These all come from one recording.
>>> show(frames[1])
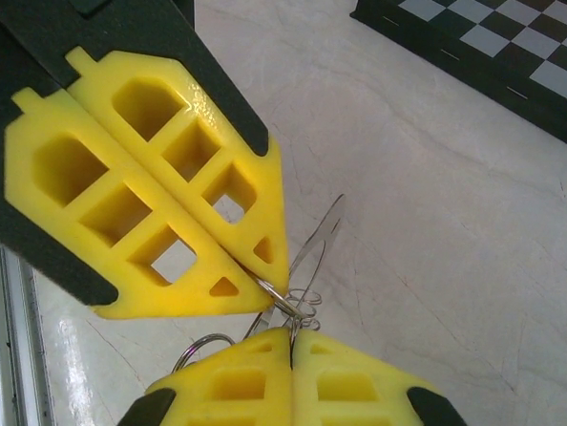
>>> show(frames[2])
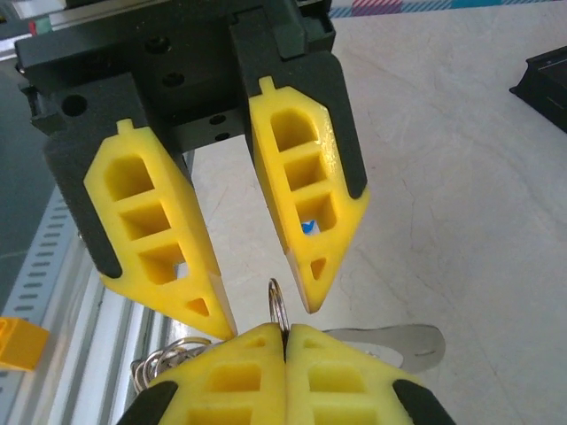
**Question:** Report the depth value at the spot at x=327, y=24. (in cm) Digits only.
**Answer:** 12

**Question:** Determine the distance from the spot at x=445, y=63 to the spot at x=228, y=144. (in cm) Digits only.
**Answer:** 32

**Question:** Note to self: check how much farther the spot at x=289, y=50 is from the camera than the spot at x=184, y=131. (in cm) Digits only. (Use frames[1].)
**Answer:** 35

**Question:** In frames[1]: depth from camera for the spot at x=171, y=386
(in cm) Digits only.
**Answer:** 7

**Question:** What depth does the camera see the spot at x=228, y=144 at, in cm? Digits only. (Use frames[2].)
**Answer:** 41

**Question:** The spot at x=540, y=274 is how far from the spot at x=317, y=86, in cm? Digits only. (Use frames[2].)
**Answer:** 31

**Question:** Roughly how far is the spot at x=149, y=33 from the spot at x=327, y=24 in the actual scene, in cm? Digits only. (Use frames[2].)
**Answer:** 6

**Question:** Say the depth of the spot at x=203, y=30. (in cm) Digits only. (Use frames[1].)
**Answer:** 43

